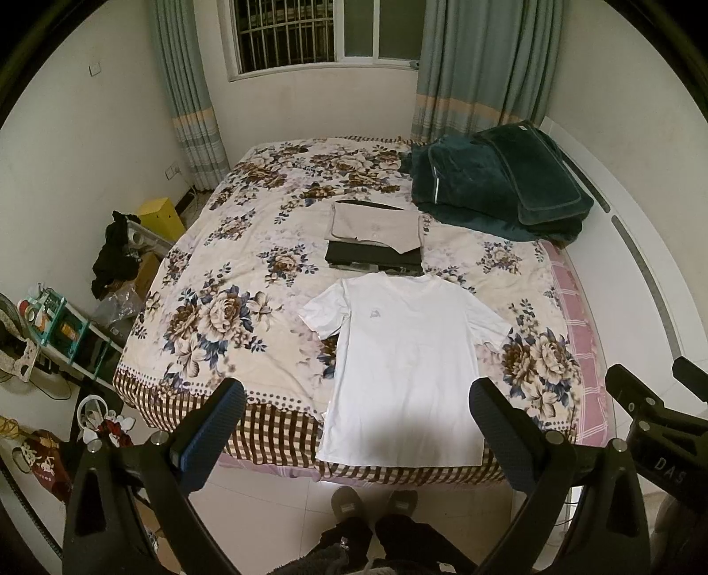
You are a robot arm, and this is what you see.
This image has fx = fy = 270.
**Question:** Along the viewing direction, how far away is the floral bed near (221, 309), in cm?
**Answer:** Approximately 84.5 cm.

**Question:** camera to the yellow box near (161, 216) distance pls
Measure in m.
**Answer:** It's 1.548 m away.

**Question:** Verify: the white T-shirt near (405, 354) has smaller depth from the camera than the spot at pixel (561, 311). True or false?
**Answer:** true

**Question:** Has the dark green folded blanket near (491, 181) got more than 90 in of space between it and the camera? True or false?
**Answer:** false

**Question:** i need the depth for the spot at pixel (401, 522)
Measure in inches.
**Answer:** Roughly 28.4 in from the viewpoint.

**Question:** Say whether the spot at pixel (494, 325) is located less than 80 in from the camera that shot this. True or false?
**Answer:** true

